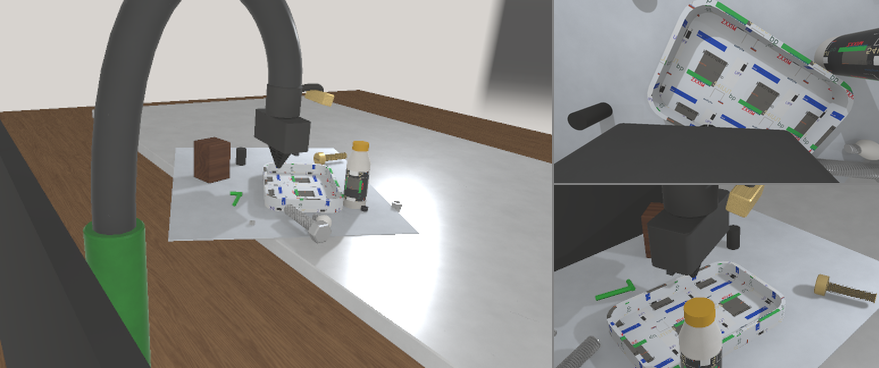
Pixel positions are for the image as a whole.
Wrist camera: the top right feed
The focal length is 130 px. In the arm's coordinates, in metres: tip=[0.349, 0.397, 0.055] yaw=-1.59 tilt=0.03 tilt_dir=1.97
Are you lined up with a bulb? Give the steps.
Bulb: at (864, 148)
Spot straight below the gripper: (710, 113)
Gap right in the image: about 0.201 m
Gap up in the image: about -0.032 m
Image right, in the arm's axes = (cos(yaw), sin(yaw)) = (cos(-1.59), sin(-1.59)) = (-0.019, -1.000)
Image up, in the arm's axes = (-sin(yaw), cos(yaw)) = (1.000, -0.019)
Move = gap right * image right + gap up * image up = 0.201 * (-0.019, -1.000) + (-0.032) * (1.000, -0.019) = (-0.036, -0.200) m
Goal = tip + move = (0.349, 0.397) + (-0.036, -0.200) = (0.313, 0.197) m
Length of the move = sqrt((-0.036)^2 + (-0.200)^2) = 0.203 m
Lined up (within 0.02 m)? 0.203 >= 0.02, so no
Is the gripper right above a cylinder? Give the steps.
Cylinder: at (590, 115)
Spot straight below the gripper: (710, 113)
Gap right in the image: about -0.148 m
Gap up in the image: about 0.000 m
Image right, in the arm's axes = (cos(yaw), sin(yaw)) = (cos(-1.59), sin(-1.59)) = (-0.019, -1.000)
Image up, in the arm's axes = (-sin(yaw), cos(yaw)) = (1.000, -0.019)
Move = gap right * image right + gap up * image up = -0.148 * (-0.019, -1.000) + 0.000 * (1.000, -0.019) = (0.003, 0.148) m
Goal = tip + move = (0.349, 0.397) + (0.003, 0.148) = (0.352, 0.545) m
Length of the move = sqrt(0.003^2 + 0.148^2) = 0.148 m
Lined up (within 0.02 m)? 0.148 >= 0.02, so no
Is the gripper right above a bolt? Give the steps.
Bolt: at (852, 168)
Spot straight below the gripper: (710, 113)
Gap right in the image: about 0.190 m
Gap up in the image: about -0.059 m
Image right, in the arm's axes = (cos(yaw), sin(yaw)) = (cos(-1.59), sin(-1.59)) = (-0.019, -1.000)
Image up, in the arm's axes = (-sin(yaw), cos(yaw)) = (1.000, -0.019)
Move = gap right * image right + gap up * image up = 0.190 * (-0.019, -1.000) + (-0.059) * (1.000, -0.019) = (-0.063, -0.189) m
Goal = tip + move = (0.349, 0.397) + (-0.063, -0.189) = (0.286, 0.208) m
Length of the move = sqrt((-0.063)^2 + (-0.189)^2) = 0.199 m
Lined up (within 0.02 m)? 0.199 >= 0.02, so no
